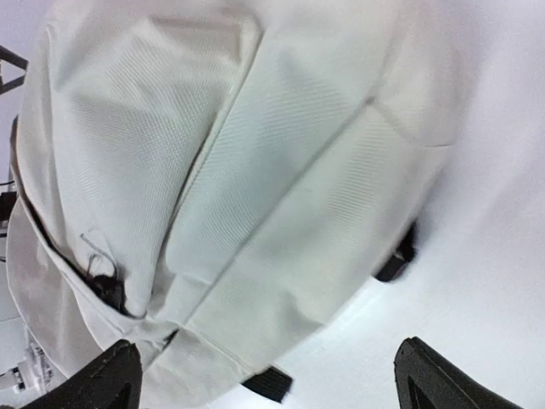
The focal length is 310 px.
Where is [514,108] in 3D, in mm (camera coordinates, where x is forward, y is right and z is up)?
(121, 126, 50)

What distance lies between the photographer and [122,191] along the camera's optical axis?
141 millimetres

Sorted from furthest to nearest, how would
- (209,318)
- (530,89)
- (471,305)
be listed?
(209,318)
(471,305)
(530,89)

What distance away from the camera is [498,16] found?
0.116m

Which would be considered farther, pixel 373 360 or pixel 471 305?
pixel 373 360

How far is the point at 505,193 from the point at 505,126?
3.5cm

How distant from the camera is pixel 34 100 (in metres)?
0.153

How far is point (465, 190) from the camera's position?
0.462ft

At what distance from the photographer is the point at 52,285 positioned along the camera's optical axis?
0.770 ft

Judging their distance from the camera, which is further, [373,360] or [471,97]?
[373,360]

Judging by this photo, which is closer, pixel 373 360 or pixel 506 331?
pixel 506 331

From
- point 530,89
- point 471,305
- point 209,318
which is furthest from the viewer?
point 209,318

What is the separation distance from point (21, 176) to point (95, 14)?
0.118 metres

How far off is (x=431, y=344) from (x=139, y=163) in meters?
0.188

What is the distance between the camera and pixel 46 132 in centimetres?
15.7

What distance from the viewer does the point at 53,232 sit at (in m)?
0.165

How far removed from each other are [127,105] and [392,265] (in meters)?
0.160

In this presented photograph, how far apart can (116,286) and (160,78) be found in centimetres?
12.2

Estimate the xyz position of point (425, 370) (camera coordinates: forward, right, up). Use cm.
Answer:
(7.6, 4.6, -5.0)

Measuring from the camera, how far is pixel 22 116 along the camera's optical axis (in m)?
0.154

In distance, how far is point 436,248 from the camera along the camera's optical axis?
0.151 m

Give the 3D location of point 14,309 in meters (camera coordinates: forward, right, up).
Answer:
(1.332, -1.551, -0.632)

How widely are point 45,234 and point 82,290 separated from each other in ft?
0.153
